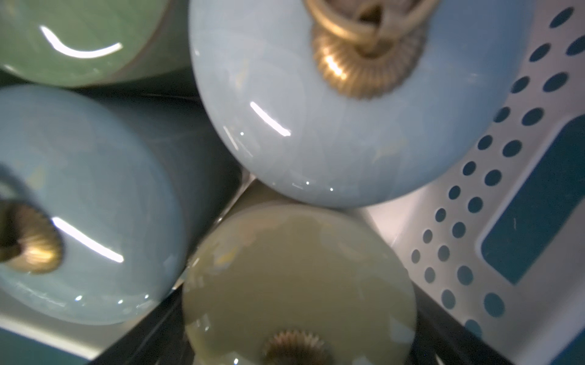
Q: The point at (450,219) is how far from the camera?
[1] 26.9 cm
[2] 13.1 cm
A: [2]
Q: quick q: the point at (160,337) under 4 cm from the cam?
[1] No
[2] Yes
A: [1]
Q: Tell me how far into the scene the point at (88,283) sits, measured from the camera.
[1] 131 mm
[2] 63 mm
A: [2]
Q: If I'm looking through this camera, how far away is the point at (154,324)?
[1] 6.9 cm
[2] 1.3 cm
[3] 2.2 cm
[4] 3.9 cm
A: [1]
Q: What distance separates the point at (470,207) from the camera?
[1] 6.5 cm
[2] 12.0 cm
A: [2]
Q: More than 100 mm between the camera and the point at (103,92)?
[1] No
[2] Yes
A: [1]
